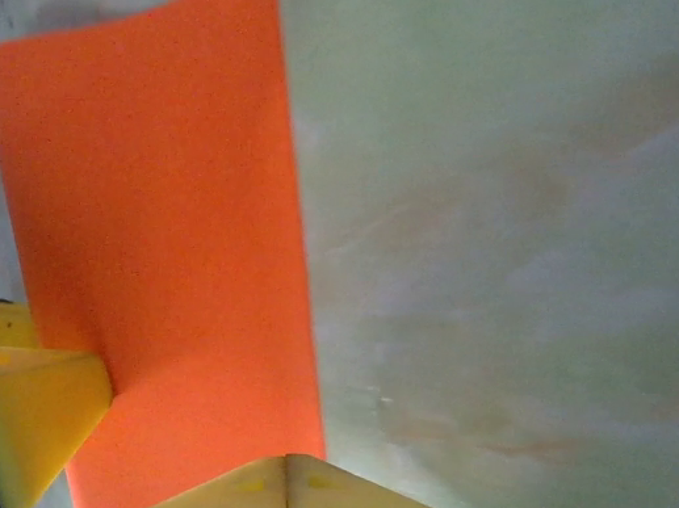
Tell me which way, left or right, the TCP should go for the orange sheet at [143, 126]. Left
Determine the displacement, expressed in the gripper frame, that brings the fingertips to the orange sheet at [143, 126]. 33 mm to the left; 55 mm up; 56 mm forward
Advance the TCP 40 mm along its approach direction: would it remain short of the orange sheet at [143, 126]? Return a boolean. True
